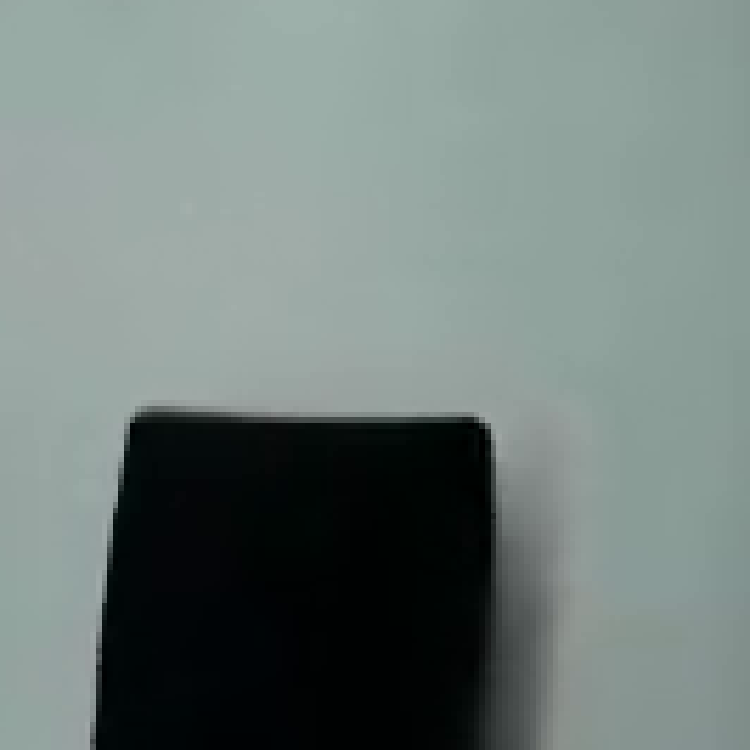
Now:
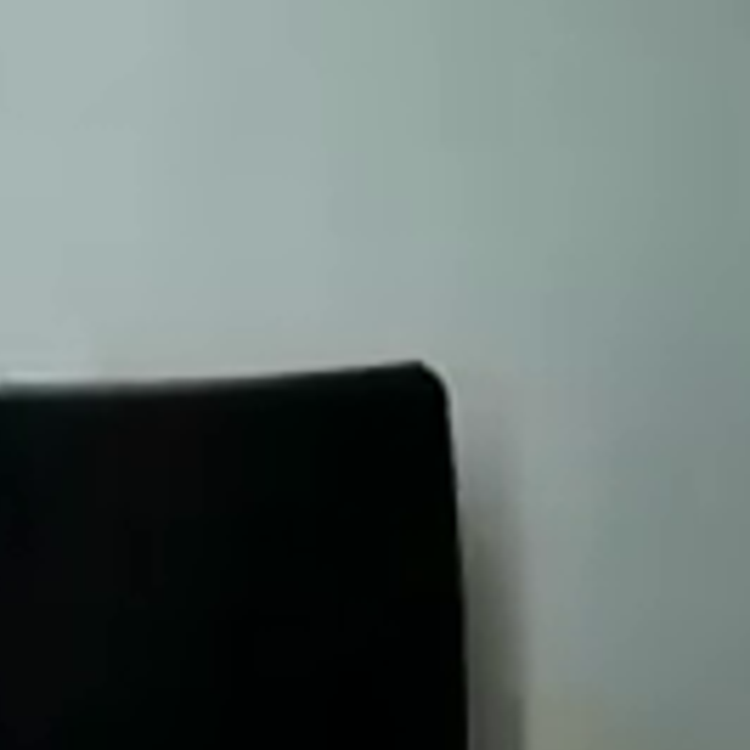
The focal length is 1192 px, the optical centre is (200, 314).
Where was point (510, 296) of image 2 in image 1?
[599, 373]
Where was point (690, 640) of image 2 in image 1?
[708, 674]
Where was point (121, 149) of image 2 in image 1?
[295, 217]
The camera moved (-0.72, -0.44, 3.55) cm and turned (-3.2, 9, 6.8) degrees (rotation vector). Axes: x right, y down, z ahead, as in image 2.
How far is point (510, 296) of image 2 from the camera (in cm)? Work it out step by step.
Match in image 1: (599, 373)
Lens distortion: too large to triangulate
Depth ≈ 16.0 cm
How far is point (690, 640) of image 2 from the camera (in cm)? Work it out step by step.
Match in image 1: (708, 674)
Lens distortion: too large to triangulate
Depth ≈ 13.8 cm
